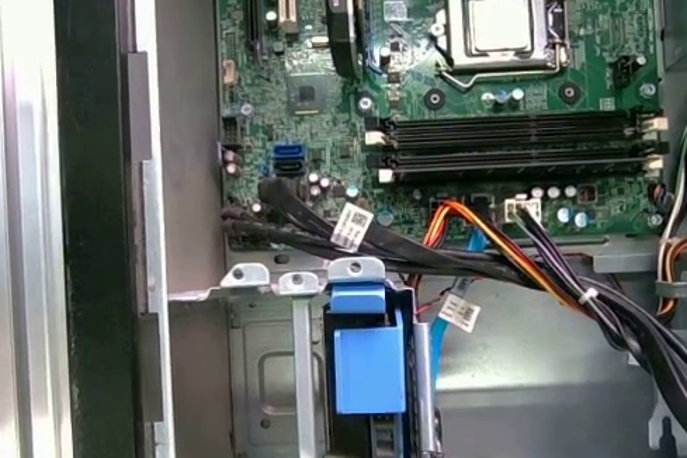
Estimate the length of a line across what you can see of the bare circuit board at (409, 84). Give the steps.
True size ~ 24.3 cm
Endpoints: (222, 84), (658, 84)
Apparent size = 658 - 222 = 436 px
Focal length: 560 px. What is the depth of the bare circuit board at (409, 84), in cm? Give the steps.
Depth = focal length * true size / apparent size = 560 * 24.3 / 436 = 31.2 cm
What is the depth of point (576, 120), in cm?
30.1
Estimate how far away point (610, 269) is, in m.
0.314
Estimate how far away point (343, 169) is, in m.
0.309
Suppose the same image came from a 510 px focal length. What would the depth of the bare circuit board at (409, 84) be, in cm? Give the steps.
Depth = focal length * true size / apparent size = 510 * 24.3 / 436 = 28.4 cm
